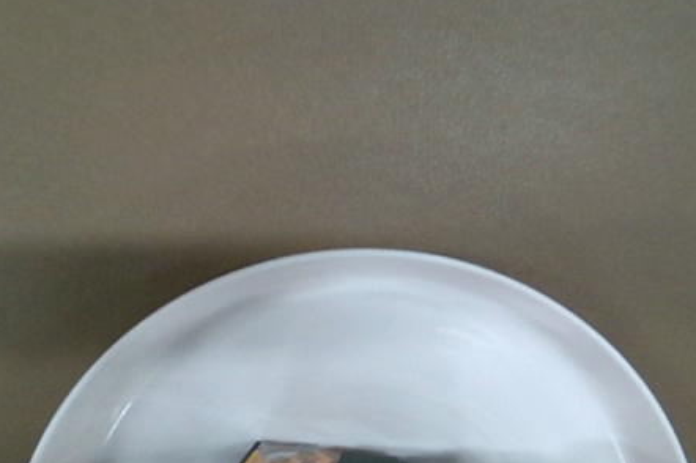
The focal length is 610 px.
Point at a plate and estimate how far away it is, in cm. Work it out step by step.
Position in the image: (429, 359)
Opposite edges: (36, 449), (678, 446)
Apparent size = √((678 - 36)² + (449 - 446)²) = 642 px
Actual size ≈ 16.5 cm
Distance from the camera = focal length × actual size / apparent size = 610 × 16.5 / 642 = 15.7 cm
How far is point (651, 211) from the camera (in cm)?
17.1
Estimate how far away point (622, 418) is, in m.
0.166
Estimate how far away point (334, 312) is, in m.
0.163
